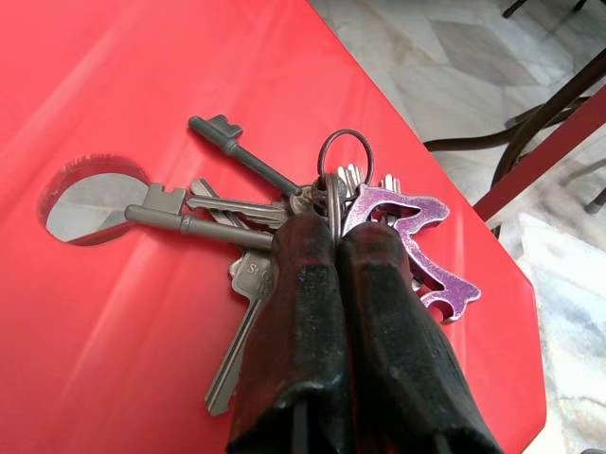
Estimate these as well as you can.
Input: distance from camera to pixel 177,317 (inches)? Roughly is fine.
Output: approximately 4 in
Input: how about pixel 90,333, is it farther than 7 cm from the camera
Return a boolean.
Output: true
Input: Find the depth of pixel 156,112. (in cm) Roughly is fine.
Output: approximately 14 cm
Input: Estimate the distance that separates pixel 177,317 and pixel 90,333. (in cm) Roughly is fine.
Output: approximately 2 cm
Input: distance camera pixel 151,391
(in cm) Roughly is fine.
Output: approximately 10 cm
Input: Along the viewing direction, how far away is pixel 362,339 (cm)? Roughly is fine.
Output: approximately 6 cm
